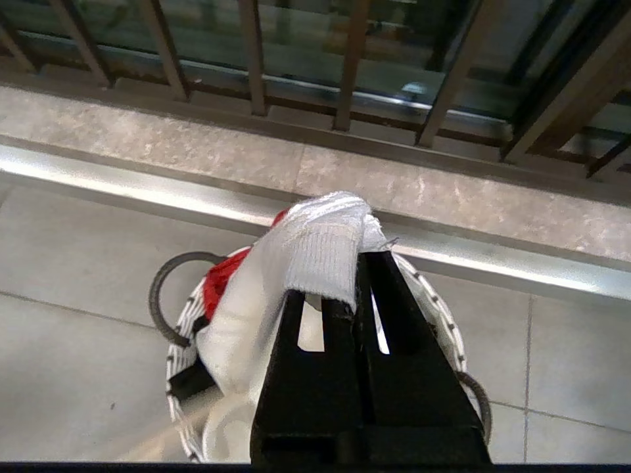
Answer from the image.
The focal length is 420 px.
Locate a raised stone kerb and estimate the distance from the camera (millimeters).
(x=209, y=150), 699 mm
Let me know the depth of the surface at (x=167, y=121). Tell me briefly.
712 mm or so.
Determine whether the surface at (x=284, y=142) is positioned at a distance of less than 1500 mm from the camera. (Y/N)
Y.
